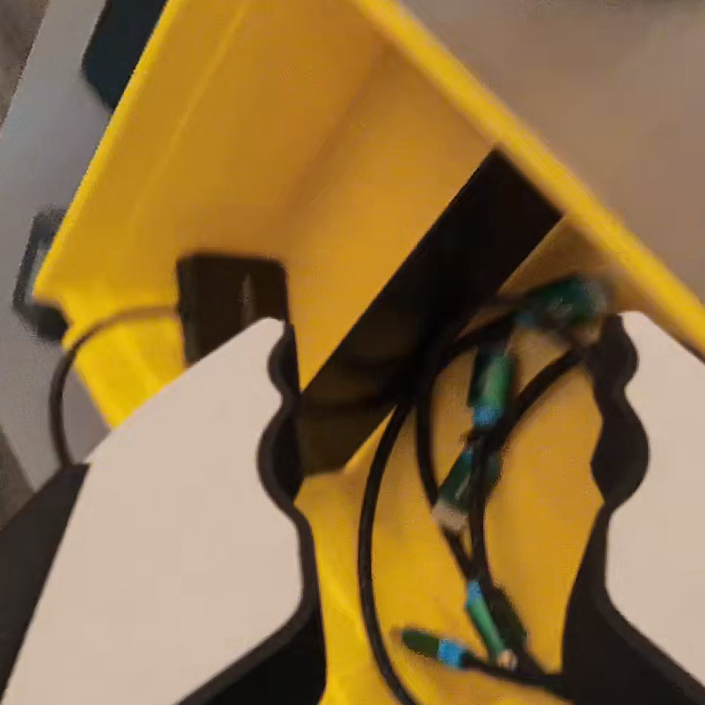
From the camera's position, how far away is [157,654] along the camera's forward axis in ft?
0.23

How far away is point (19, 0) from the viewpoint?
6.927ft

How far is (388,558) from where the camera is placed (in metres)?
0.34

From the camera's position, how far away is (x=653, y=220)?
27.0 cm

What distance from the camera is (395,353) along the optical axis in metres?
0.30

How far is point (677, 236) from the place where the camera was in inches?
10.37

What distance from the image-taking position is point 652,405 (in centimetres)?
9.7

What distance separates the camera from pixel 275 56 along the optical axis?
33.1 centimetres

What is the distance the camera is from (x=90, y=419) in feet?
1.76
